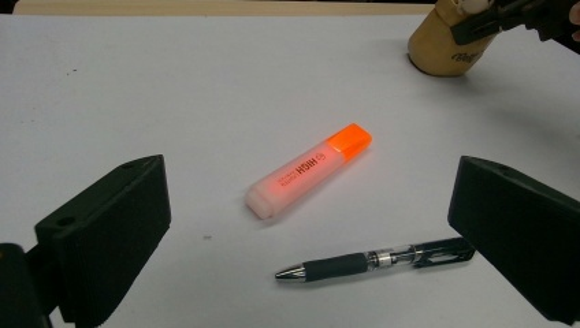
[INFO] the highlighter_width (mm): 23
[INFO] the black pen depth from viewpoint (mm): 195
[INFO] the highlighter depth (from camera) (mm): 197
